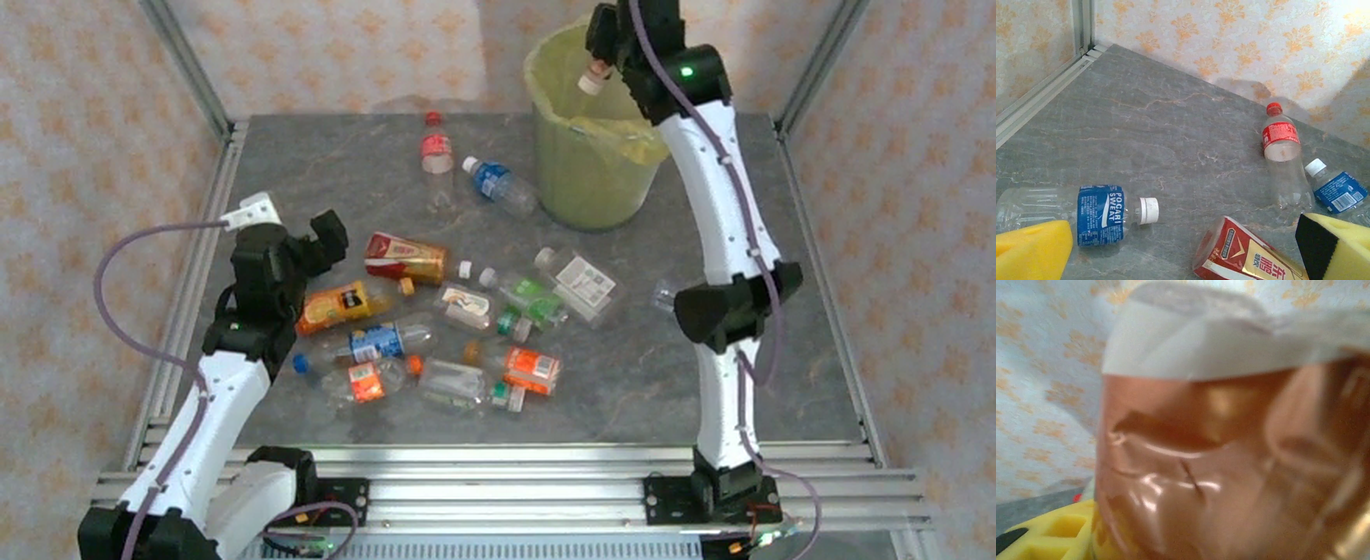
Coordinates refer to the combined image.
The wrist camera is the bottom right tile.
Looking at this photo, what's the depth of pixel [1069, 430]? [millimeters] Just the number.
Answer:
411
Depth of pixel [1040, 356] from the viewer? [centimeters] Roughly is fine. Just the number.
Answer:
30
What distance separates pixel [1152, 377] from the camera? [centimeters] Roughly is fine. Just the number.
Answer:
36
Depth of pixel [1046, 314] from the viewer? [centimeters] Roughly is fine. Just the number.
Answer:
26
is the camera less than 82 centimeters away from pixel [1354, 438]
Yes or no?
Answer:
Yes.
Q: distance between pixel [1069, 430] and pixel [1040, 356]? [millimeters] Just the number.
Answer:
156
